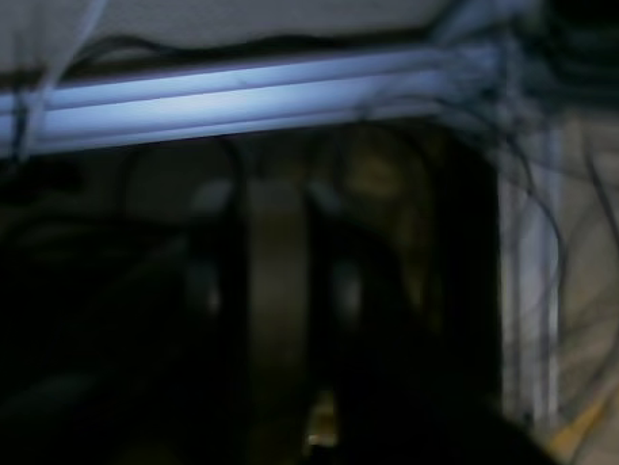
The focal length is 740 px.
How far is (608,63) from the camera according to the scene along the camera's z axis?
1.507ft

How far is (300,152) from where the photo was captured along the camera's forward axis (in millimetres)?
720

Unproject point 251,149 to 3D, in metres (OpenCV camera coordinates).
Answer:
(-0.058, -0.079, 0.721)

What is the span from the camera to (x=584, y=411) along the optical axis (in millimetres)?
804

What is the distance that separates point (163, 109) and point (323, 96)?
0.483 ft

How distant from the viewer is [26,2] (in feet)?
2.107

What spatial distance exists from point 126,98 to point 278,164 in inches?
6.15

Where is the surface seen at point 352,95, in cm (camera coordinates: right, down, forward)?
(3.7, -12.2, 67.8)

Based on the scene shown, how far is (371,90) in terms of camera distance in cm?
67.6

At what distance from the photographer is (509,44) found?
26.00 inches

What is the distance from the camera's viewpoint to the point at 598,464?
81.6 centimetres

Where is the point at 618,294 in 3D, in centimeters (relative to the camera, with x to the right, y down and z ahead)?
(31.6, 6.6, 77.8)

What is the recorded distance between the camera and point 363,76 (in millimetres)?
673

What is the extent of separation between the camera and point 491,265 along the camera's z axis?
2.371ft
